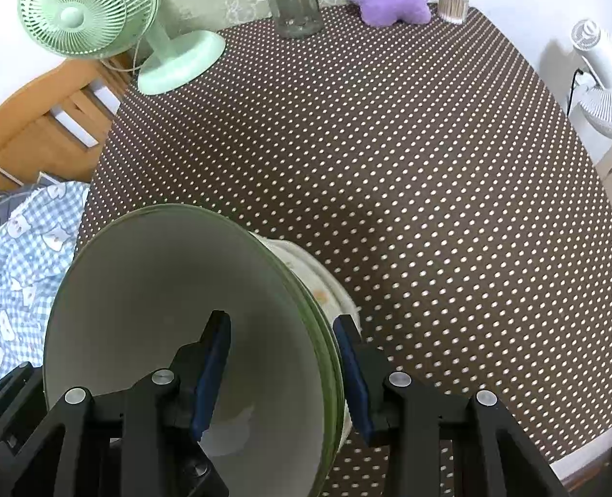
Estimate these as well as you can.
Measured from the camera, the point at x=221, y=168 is 31.2 cm away.
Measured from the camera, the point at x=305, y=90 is 33.4 cm away.
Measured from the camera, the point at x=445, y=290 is 23.1 cm away.
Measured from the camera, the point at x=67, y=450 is 4.0 cm away.
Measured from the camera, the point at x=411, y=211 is 25.9 cm away.
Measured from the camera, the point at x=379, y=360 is 8.8 cm away.
